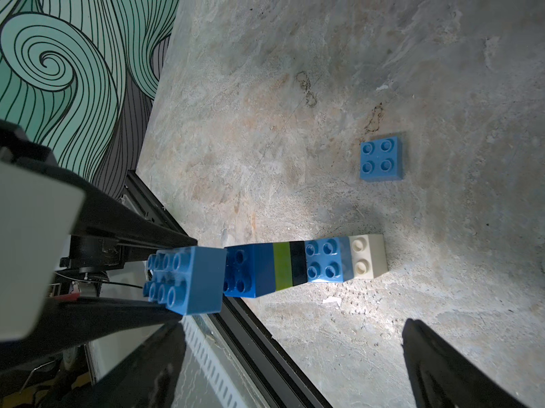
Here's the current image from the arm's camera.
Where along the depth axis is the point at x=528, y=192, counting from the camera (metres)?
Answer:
0.140 metres
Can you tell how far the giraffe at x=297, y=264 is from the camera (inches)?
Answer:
7.1 inches
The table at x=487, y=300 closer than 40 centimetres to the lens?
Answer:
Yes
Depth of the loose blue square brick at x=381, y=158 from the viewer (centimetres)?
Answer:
18.8 centimetres
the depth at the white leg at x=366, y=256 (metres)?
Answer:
0.174 metres
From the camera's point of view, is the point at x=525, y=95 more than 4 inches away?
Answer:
Yes
